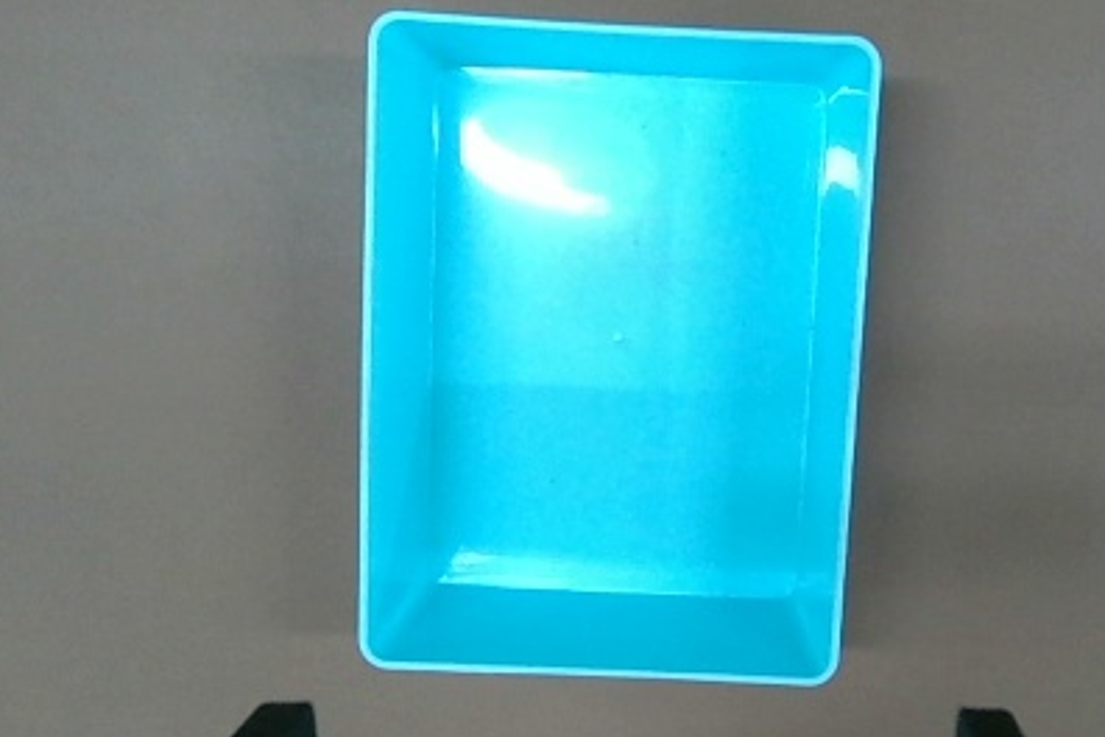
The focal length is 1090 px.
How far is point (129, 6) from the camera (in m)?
0.597
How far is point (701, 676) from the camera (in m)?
0.550
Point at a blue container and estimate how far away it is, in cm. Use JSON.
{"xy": [618, 216], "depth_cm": 61.8}
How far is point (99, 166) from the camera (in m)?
0.606
